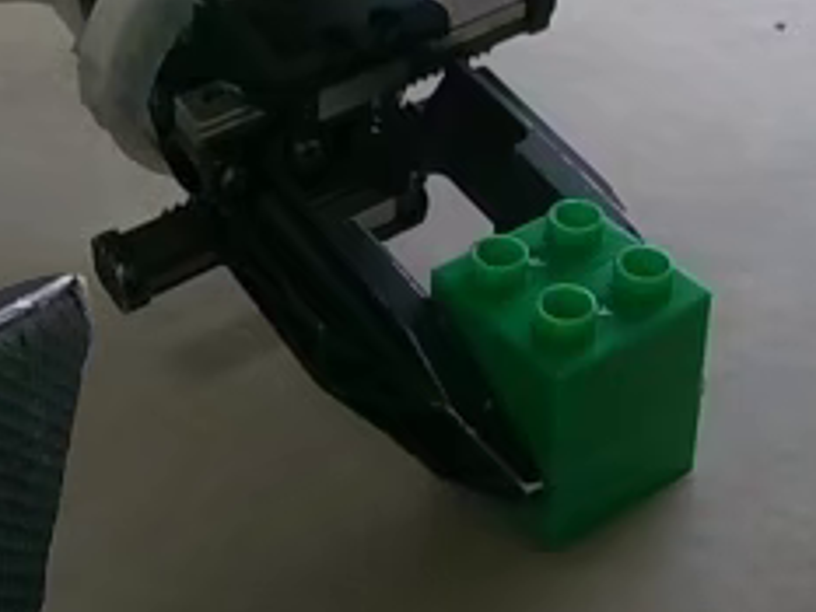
(1) Does the green cube seen at x=579, y=316 stretch wider than 8.1 cm?
Solution: Nope
